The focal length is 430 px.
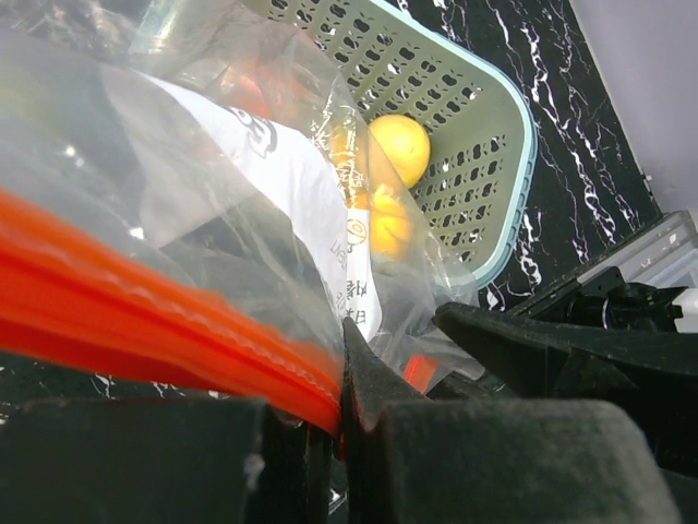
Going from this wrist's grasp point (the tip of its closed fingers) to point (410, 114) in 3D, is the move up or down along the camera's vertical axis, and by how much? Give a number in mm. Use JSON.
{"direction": "up", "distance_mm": 168}

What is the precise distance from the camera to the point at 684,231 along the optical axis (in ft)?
2.204

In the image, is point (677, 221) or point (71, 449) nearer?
point (71, 449)

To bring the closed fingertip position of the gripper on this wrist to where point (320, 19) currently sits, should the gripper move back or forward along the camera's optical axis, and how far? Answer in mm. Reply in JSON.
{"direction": "forward", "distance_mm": 201}

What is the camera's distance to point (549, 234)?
578mm

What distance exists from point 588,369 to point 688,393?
3.0cm

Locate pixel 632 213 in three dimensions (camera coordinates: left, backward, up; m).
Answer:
(-0.440, -0.639, 0.078)

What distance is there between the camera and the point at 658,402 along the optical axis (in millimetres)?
149

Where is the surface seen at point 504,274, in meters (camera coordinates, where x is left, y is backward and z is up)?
(-0.209, -0.545, -0.012)

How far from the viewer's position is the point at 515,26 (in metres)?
0.592

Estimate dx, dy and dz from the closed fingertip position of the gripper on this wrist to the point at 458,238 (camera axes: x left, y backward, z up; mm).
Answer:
(-105, -227, 42)

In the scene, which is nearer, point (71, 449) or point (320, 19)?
point (71, 449)

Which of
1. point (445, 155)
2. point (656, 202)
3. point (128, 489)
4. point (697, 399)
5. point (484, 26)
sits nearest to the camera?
point (128, 489)

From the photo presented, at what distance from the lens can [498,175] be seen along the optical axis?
1.186 ft

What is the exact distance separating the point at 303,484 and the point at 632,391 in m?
0.146

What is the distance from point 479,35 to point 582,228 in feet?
0.991

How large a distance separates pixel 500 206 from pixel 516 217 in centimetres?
1.6

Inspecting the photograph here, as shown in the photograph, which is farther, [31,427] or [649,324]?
[649,324]

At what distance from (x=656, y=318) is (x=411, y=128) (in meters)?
0.326

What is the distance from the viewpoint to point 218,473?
30 millimetres

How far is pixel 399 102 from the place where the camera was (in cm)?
41.6

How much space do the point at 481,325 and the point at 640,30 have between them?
2.240 feet

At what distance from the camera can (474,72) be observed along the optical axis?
0.351 metres

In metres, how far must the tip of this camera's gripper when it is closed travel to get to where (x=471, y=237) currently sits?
0.241

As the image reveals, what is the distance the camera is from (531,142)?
35.1 centimetres

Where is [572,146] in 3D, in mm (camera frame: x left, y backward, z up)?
(-331, -608, 169)

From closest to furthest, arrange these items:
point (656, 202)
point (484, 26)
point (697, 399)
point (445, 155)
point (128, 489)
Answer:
1. point (128, 489)
2. point (697, 399)
3. point (445, 155)
4. point (484, 26)
5. point (656, 202)
